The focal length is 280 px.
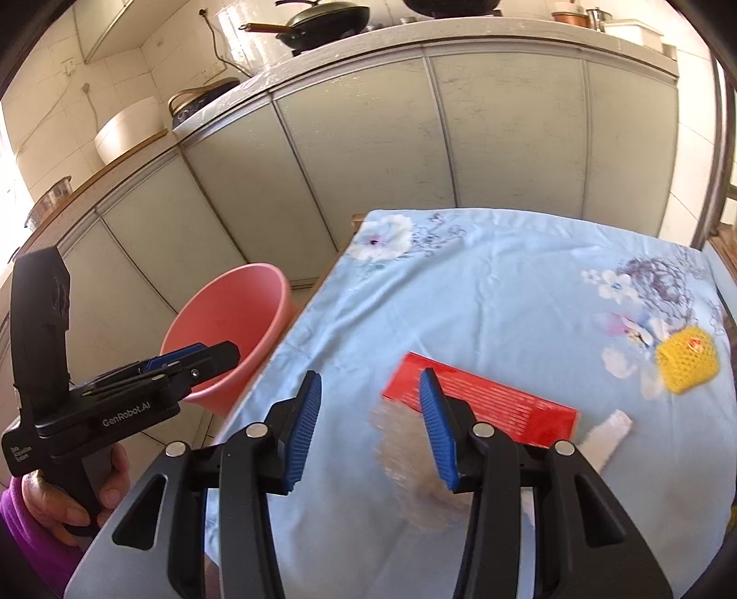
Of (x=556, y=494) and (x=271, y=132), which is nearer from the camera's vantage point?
(x=556, y=494)

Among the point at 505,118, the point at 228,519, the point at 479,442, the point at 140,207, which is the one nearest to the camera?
the point at 228,519

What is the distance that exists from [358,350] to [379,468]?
11.0 centimetres

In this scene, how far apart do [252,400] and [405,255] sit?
228 mm

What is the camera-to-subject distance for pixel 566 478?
0.169 ft

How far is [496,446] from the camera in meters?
0.068

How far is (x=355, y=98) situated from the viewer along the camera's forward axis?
54.7 centimetres

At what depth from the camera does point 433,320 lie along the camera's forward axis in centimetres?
25.4

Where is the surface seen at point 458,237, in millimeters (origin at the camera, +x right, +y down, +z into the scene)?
(102, -78, 312)

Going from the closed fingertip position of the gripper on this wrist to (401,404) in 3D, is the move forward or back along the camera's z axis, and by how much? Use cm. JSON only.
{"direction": "forward", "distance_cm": 4.3}

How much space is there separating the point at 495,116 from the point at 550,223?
43.4cm

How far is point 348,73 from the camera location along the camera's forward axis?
49.7cm

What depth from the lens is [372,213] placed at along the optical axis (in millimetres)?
388

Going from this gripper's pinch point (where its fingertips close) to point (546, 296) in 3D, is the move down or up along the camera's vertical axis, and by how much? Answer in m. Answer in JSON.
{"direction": "up", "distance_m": 0.043}

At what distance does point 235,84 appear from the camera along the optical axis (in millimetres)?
717

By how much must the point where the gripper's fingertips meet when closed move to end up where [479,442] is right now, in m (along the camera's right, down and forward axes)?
(0.031, 0.004, -0.058)

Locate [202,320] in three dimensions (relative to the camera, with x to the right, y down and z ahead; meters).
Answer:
(-0.272, 0.026, 0.402)

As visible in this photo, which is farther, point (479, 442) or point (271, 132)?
point (271, 132)

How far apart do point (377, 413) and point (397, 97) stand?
2.167 ft

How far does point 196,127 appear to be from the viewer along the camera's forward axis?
604 millimetres

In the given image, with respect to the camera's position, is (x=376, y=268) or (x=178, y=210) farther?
(x=178, y=210)

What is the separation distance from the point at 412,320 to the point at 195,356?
0.186 m

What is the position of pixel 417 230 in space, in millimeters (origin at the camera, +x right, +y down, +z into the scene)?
(59, -92, 339)

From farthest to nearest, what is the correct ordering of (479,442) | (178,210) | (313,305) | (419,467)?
(178,210) → (313,305) → (419,467) → (479,442)

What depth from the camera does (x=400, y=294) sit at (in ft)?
0.938

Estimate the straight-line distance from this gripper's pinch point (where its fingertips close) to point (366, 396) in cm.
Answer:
10.1
